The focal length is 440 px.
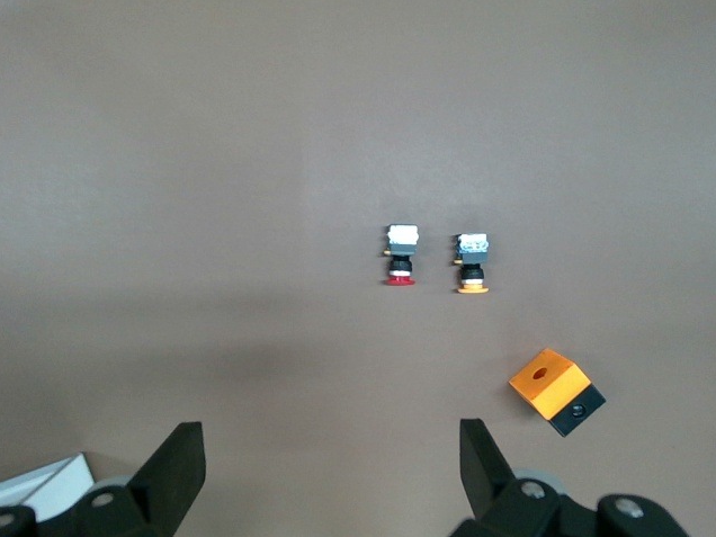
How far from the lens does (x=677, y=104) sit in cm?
57.0

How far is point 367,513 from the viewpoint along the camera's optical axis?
0.608m

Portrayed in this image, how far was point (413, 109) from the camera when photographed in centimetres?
56.0

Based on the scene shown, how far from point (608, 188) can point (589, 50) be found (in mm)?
181

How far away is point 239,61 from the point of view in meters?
0.546

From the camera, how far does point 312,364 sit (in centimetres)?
58.5

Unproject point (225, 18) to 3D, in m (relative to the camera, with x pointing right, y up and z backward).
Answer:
(-0.165, 0.312, -0.541)

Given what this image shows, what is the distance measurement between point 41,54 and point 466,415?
0.720m

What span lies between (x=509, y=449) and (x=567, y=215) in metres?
0.334

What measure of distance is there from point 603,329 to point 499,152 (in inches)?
11.16

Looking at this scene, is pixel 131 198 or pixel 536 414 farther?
pixel 536 414

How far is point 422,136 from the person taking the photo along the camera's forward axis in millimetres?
564

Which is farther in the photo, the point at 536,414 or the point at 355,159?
the point at 536,414

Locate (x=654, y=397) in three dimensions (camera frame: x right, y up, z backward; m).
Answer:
(0.420, -0.183, -0.607)

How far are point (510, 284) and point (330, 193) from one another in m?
0.270

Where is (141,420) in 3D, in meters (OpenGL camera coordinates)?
(-0.291, -0.204, -0.583)

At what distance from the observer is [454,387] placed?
596 millimetres

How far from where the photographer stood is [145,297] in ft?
1.867

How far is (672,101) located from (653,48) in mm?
73

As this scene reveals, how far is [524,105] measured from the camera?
56.4cm
